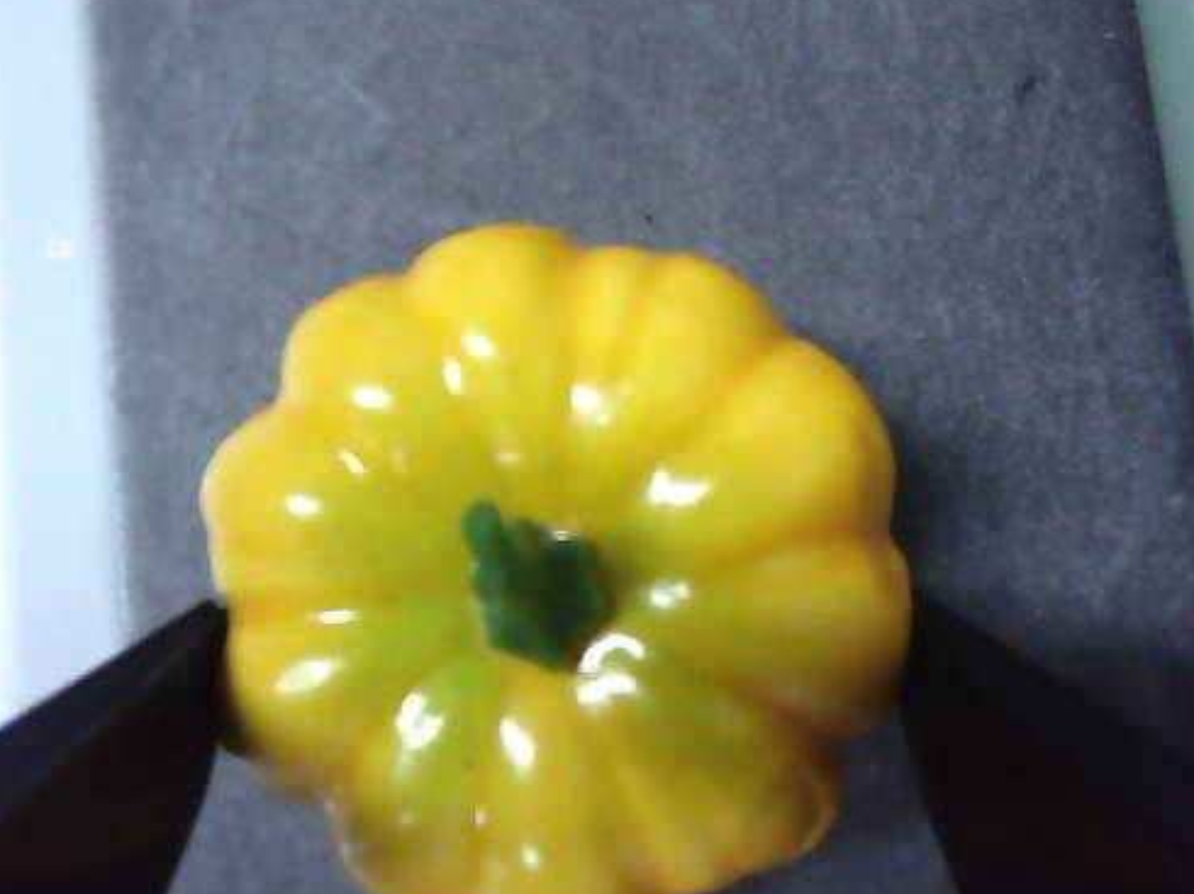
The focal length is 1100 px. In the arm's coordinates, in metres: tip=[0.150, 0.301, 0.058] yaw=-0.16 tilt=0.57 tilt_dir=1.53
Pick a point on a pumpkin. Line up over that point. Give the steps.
Pumpkin: pixel (554, 583)
Spot straight below the gripper: (566, 635)
Gap right in the image ≈ 0.000 m
Gap up in the image ≈ 0.005 m
Image right, in the arm's axes = (cos(yaw), sin(yaw)) = (cos(-0.16), sin(-0.16)) = (0.987, -0.159)
Image up, in the arm's axes = (-sin(yaw), cos(yaw)) = (0.159, 0.987)
Move = gap right * image right + gap up * image up = 0.000 * (0.987, -0.159) + 0.005 * (0.159, 0.987) = (0.001, 0.005) m
New position = tip + move = (0.150, 0.301) + (0.001, 0.005) = (0.151, 0.306) m
Distance to move = sqrt(0.001^2 + 0.005^2) = 0.005 m
Lined up already (within 0.02 m)? 0.005 < 0.02, so yes
